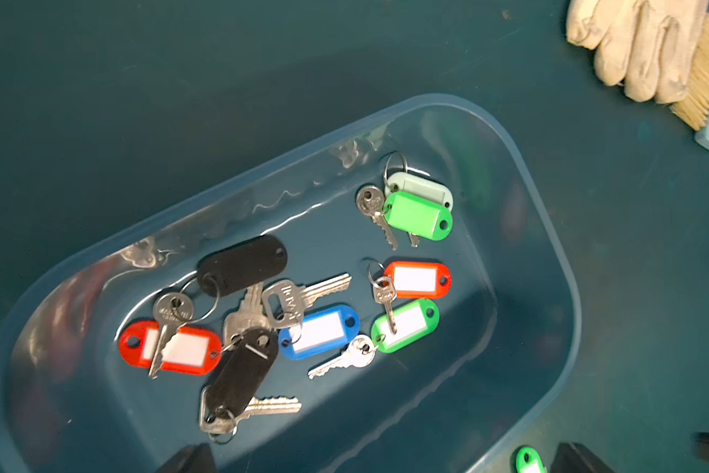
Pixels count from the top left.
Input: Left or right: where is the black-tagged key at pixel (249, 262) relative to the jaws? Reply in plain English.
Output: Left, that's it.
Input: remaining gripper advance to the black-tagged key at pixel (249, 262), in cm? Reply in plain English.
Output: 11.1 cm from the fingertips.
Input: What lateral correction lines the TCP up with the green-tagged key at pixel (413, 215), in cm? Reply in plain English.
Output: Best guess: 1.8 cm to the right.
